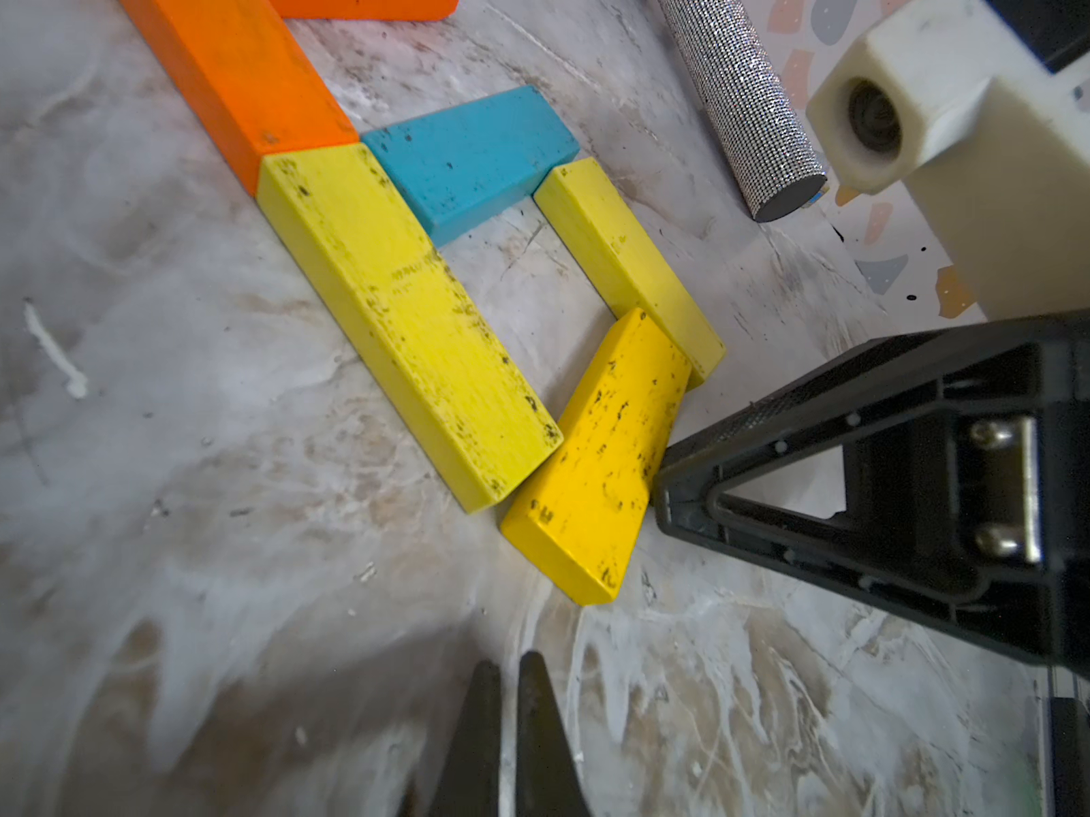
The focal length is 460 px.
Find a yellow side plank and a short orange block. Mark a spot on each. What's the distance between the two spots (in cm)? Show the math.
Yellow side plank: at (338, 214), depth ≈ 10.6 cm
Short orange block: at (225, 46), depth ≈ 10.6 cm
Gap across the image ≈ 4.5 cm
Depth gap = 10.6 - 10.6 = 0.0 cm
Straight-line distance = √(gap across the image² + depth gap²) = √(4.5² + 0.0²) = 4.5 cm
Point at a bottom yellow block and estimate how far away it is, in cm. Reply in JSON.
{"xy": [575, 517], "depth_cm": 11.0}
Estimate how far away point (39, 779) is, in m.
0.063
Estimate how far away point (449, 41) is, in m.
0.181
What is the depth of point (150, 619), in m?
0.075
